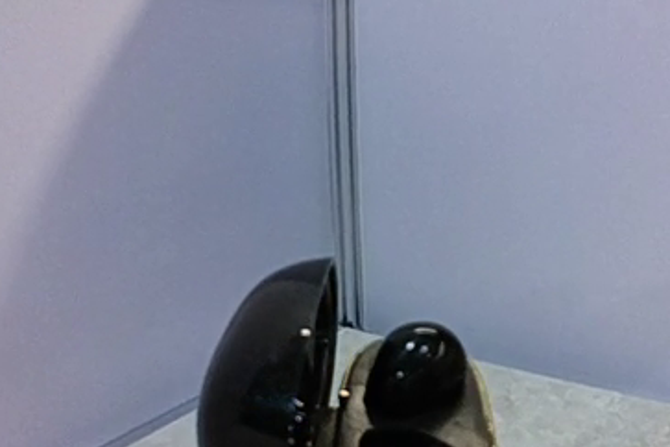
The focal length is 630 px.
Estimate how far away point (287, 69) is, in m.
0.83
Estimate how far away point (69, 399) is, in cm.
59.4
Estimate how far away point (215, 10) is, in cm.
70.2
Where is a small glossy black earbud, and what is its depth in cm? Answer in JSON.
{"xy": [421, 362], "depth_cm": 9.2}
